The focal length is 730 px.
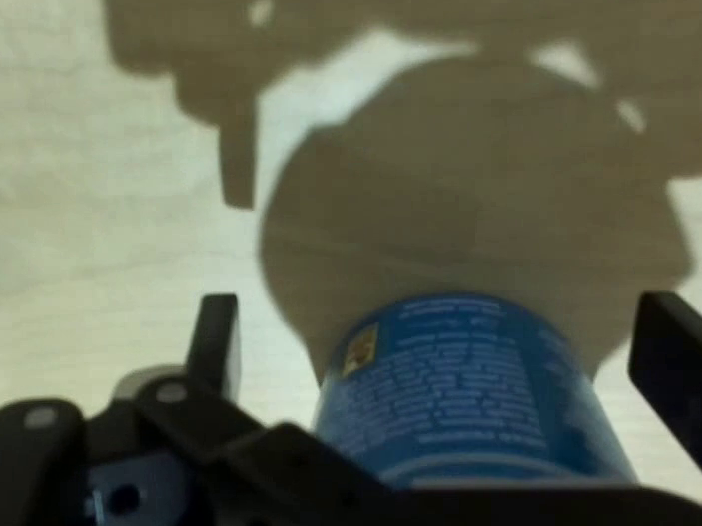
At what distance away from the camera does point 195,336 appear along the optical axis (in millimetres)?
133

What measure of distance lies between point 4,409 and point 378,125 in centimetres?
10.4

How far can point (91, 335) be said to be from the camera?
0.210 m

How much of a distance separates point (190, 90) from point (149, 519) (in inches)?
3.88

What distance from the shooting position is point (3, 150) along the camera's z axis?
18.1 cm

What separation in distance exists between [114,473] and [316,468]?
3.7 cm

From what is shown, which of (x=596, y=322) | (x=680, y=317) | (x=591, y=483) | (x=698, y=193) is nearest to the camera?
(x=591, y=483)

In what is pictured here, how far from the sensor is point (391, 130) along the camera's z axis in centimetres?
17.3

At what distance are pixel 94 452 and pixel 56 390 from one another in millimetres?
126

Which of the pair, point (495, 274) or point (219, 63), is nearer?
point (219, 63)

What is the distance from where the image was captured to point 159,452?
10.9cm

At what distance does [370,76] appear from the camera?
16.6cm

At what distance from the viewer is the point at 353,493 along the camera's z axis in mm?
87

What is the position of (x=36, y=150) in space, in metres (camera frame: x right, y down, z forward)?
(-0.080, -0.029, 0.180)

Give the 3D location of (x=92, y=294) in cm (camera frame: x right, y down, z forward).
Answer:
(-7.3, 0.9, 20.3)

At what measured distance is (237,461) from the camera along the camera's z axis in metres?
0.091

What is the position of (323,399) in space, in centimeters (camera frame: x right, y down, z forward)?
(-0.7, 3.5, 18.7)

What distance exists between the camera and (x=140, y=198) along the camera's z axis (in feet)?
0.609

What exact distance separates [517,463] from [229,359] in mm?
56

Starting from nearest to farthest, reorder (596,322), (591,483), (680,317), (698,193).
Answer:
1. (591,483)
2. (680,317)
3. (698,193)
4. (596,322)

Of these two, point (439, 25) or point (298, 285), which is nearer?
point (439, 25)

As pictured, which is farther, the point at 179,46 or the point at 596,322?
the point at 596,322

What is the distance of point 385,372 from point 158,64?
8.9cm
